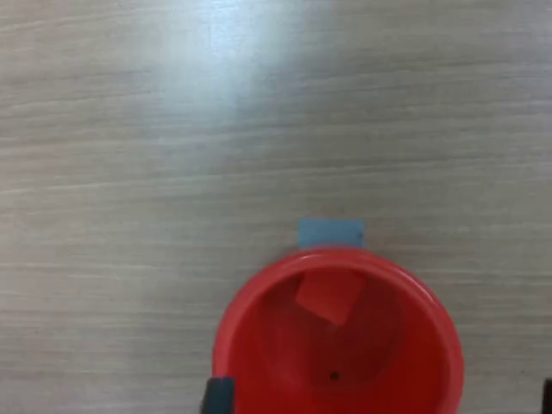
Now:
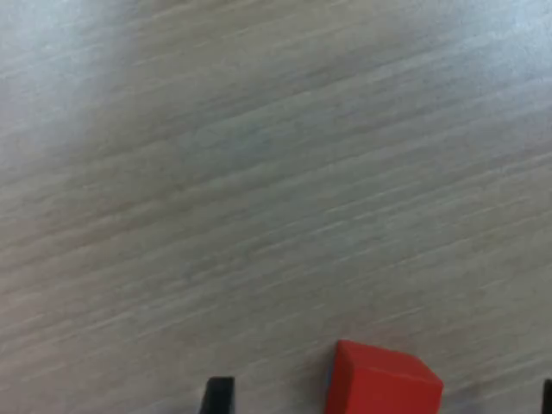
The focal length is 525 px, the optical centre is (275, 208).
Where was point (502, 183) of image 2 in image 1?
out of view
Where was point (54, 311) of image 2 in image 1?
[486, 149]
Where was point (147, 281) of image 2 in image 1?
[549, 147]
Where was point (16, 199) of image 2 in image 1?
[488, 74]
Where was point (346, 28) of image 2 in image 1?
out of view
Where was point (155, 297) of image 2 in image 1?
[550, 159]
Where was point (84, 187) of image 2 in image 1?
[532, 78]
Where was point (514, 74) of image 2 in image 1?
out of view
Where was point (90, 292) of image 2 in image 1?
[512, 144]
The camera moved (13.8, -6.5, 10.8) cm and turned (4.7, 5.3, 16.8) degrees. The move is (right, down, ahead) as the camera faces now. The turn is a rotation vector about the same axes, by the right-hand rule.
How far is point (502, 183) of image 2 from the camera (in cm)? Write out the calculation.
Same point in image 1: out of view, so can't triangulate
Estimated depth ≈ 16.9 cm
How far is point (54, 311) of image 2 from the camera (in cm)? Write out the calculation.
Same point in image 1: (486, 149)
Lens distortion: small
With the camera's turn undone = (486, 149) rotated by (-4.7, -5.3, -16.8) degrees = (412, 144)
Disparity in x = 412 − 54 = 358 px
Pixels from centre = 412 − 275 = 137 px
Depth = (focal length × move right − pixels from centre × move ahead) ÷ disparity = (525 × 13.8 − 137 × 10.8) ÷ 358 = (7245 − 1479.6) ÷ 358 = 5765.4 ÷ 358 = 16.1 cm
